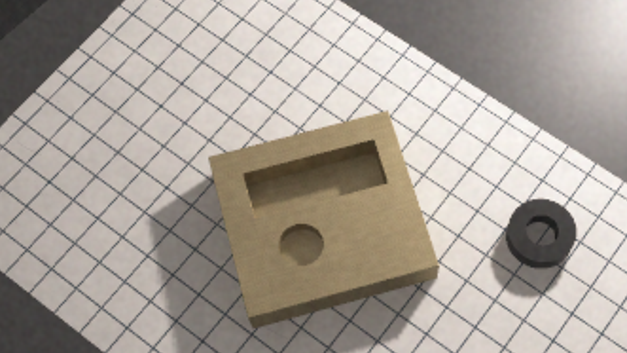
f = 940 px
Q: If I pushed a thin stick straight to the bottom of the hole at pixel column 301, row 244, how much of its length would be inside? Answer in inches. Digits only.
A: 0.6
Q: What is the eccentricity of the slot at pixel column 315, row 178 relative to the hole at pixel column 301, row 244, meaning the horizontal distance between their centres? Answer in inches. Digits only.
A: 2.8
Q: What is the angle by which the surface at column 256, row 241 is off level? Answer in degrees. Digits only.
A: 0
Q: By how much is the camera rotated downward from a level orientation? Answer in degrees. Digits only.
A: 65
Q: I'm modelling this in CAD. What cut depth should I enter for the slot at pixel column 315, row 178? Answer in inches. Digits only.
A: 1.2
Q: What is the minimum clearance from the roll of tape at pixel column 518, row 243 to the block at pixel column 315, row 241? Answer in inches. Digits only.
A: 3.0
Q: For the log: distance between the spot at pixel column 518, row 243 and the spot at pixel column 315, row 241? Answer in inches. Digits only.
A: 7.8
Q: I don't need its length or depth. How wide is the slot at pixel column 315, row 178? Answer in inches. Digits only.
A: 2.0
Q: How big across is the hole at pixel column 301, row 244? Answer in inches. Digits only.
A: 1.7
